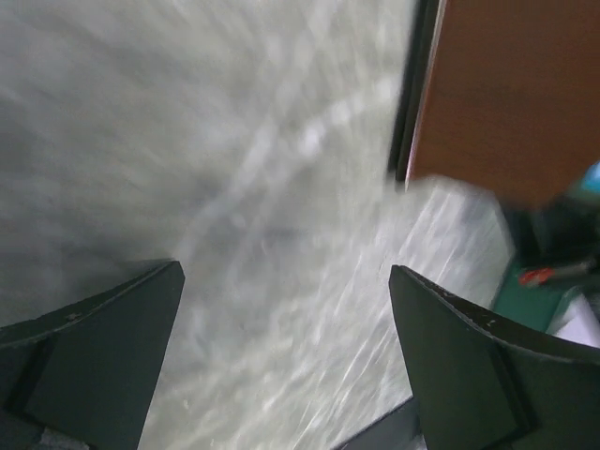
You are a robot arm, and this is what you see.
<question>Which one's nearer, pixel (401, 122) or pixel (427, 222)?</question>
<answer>pixel (401, 122)</answer>
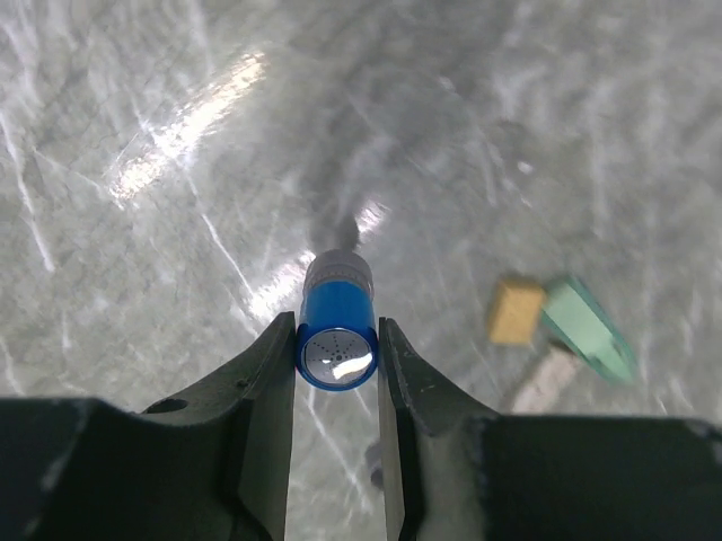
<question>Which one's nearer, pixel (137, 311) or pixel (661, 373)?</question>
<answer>pixel (137, 311)</answer>
